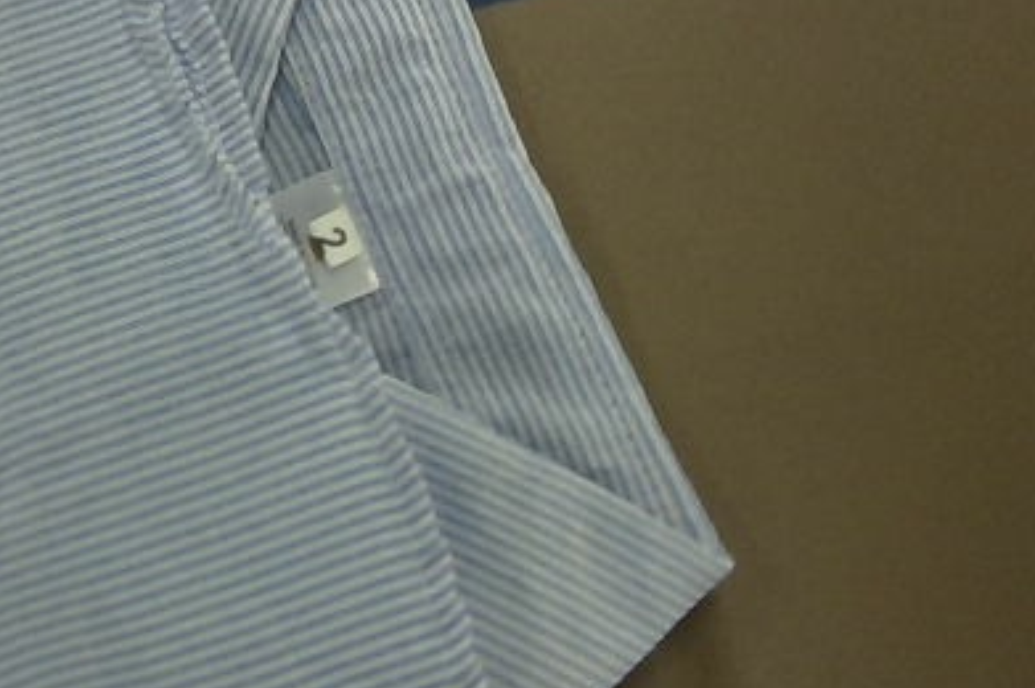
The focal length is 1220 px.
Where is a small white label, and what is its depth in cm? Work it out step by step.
Pixel: (313, 210)
Edge pixels: (302, 184), (357, 295)
Apparent size = √((357 − 302)² + (295 − 184)²) = 124 px
Real size ≈ 2.3 cm
Depth = focal length × real size ÷ apparent size = 1220 × 2.3 ÷ 124 = 22.6 cm
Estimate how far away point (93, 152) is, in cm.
23.1
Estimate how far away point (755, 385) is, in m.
0.229
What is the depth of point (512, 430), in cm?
22.3
